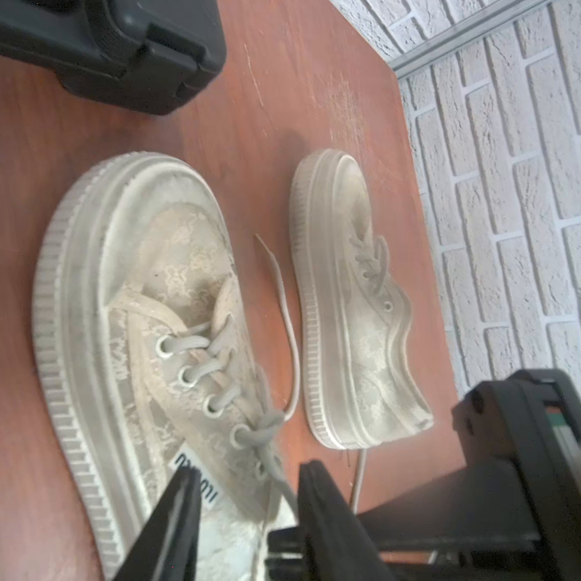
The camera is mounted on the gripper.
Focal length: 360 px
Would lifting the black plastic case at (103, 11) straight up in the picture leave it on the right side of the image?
no

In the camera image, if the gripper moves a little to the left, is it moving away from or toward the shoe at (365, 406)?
away from

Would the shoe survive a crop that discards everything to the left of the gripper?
yes

